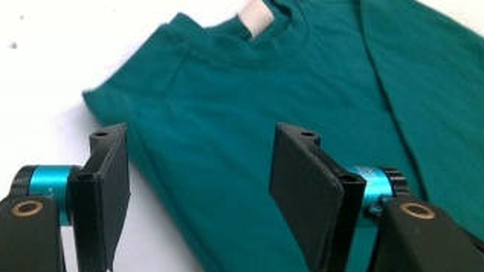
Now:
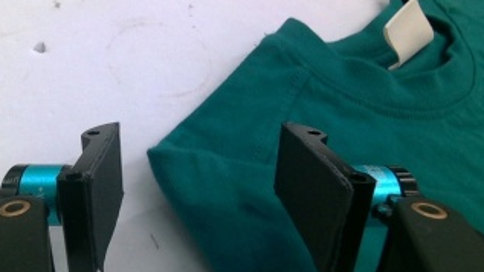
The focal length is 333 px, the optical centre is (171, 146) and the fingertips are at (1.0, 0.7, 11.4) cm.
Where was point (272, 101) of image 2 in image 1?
[164, 65]
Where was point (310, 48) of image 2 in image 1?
[191, 30]
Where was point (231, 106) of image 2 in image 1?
[137, 70]
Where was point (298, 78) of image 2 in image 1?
[182, 50]
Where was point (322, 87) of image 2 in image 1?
[198, 54]
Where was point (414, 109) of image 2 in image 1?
[260, 63]
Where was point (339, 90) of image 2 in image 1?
[209, 55]
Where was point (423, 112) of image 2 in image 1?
[266, 64]
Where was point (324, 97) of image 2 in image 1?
[199, 60]
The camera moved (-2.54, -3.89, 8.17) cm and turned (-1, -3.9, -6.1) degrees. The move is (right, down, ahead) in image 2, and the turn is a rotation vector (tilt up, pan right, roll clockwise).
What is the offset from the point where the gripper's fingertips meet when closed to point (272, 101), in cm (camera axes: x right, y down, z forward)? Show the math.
Match in image 1: (164, 65)
Lens distortion: small
Corrected for the turn = (164, 65) rotated by (1, 3.9, 6.1) degrees = (196, 60)
Shift in x = 196 - 272 = -76 px
Pixels from centre = 196 - 171 = 25 px
Depth = (focal length * move right - pixels from centre * move ahead) / shift = (333 * (-2.54) - 25 * 8.17) / (-76) = (-845.82 - 204.25) / (-76) = -1050.07 / (-76) = 13.8 cm
Right of the camera = (x - centre x) * depth / focal length = (272 - 171) * 13.8 / 333 = 4.2 cm
Down from the camera = (y - centre y) * depth / focal length = (101 - 146) * 13.8 / 333 = -1.9 cm
Offset = (right, down, depth) - fingertips = (4.2, -1.9, 13.8) - (1.0, 0.7, 11.4) = (3.2, -2.6, 2.4) cm
Would the fingertips close on that exact spot? no
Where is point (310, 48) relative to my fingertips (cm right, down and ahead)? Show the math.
Match in image 1: (191, 30)
Lens distortion: small
Corrected for the turn = (191, 30) rotated by (1, 3.9, 6.1) degrees = (227, 27)
Shift in x = 227 - 310 = -83 px
Pixels from centre = 227 - 171 = 56 px
Depth = (focal length * move right - pixels from centre * move ahead) / shift = (333 * (-2.54) - 56 * 8.17) / (-83) = (-845.82 - 457.52) / (-83) = -1303.34 / (-83) = 15.7 cm
Right of the camera = (x - centre x) * depth / focal length = (310 - 171) * 15.7 / 333 = 6.6 cm
Down from the camera = (y - centre y) * depth / focal length = (48 - 146) * 15.7 / 333 = -4.6 cm
Offset = (right, down, depth) - fingertips = (6.6, -4.6, 15.7) - (1.0, 0.7, 11.4) = (5.6, -5.3, 4.3) cm
Would the fingertips close on that exact spot? no
